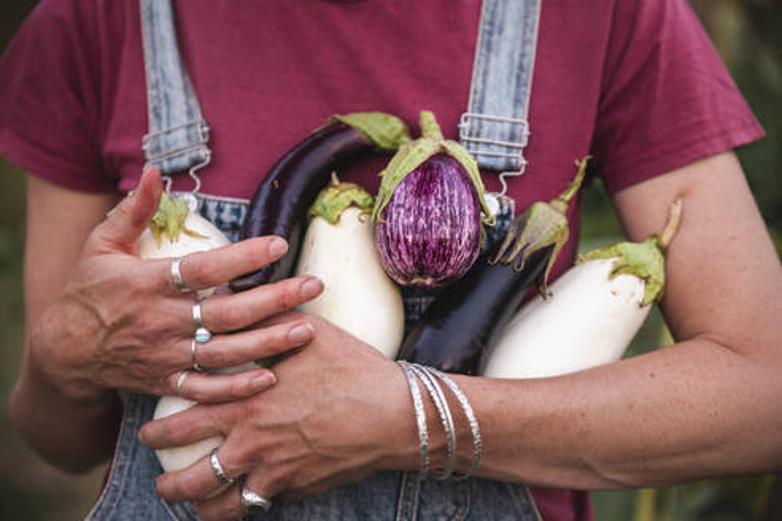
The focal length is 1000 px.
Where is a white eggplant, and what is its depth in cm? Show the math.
Position in the image: (175, 245)
Edge pixels: (178, 200), (185, 467)
Apparent span = sqrt((185 - 178)^2 + (467 - 200)^2) = 267 px
True span: about 16.3 cm
Distance = focal length * true span / apparent span = 1000 * 16.3 / 267 = 61.0 cm
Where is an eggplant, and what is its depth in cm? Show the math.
Position in the image: (491, 289)
Edge pixels: (425, 364), (585, 159)
Apparent span = sqrt((585 - 425)^2 + (364 - 159)^2) = 260 px
True span: about 15.9 cm
Distance = focal length * true span / apparent span = 1000 * 15.9 / 260 = 61.2 cm
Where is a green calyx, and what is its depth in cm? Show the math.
Position in the image: (541, 231)
Edge pixels: (514, 267), (588, 158)
Apparent span = sqrt((588 - 514)^2 + (267 - 158)^2) = 132 px
True span: about 8.2 cm
Distance = focal length * true span / apparent span = 1000 * 8.2 / 132 = 62.1 cm
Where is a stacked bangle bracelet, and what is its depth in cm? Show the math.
Position in the image: (444, 418)
Edge pixels: (418, 364), (461, 478)
Apparent span = sqrt((461 - 418)^2 + (478 - 364)^2) = 122 px
True span: about 7.1 cm
Distance = focal length * true span / apparent span = 1000 * 7.1 / 122 = 58.2 cm
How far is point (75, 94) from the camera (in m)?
0.707
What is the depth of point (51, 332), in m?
0.641
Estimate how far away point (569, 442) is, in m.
0.601
